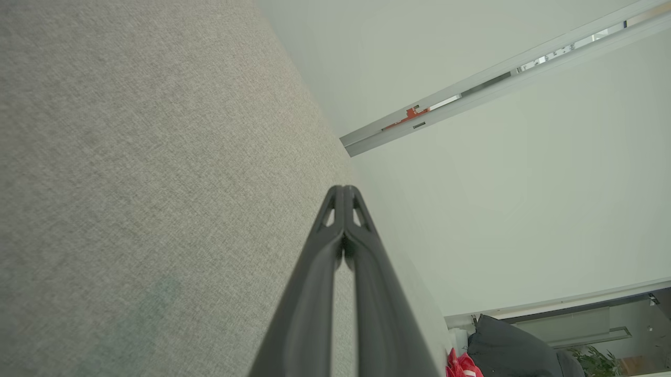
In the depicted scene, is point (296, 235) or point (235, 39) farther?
point (235, 39)

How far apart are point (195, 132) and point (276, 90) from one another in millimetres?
147

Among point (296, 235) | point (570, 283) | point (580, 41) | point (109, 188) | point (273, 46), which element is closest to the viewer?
point (109, 188)

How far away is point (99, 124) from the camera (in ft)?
0.45

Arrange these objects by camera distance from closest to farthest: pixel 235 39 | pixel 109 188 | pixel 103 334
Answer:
pixel 103 334 < pixel 109 188 < pixel 235 39

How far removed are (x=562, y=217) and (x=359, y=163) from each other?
68.0cm

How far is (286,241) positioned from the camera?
230 millimetres

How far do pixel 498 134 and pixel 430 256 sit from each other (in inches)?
20.85

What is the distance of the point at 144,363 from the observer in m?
0.12

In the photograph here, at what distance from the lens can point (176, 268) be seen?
0.485ft

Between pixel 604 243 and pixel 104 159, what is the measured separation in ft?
4.20

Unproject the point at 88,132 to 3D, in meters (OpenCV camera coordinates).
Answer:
(-0.133, -0.025, 0.132)

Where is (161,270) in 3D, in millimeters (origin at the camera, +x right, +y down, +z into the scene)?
(-98, 51, 141)

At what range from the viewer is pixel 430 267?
1040 millimetres

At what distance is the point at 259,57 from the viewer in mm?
308

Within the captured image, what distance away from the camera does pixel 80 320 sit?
0.349ft

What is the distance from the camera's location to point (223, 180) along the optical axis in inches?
7.69

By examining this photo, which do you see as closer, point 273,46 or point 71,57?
point 71,57

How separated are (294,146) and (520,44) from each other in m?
0.62

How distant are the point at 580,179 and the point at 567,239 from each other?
24.9 centimetres

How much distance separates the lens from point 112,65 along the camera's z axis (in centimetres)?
15.3

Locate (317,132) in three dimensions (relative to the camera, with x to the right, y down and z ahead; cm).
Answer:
(-2.6, -6.9, 37.1)
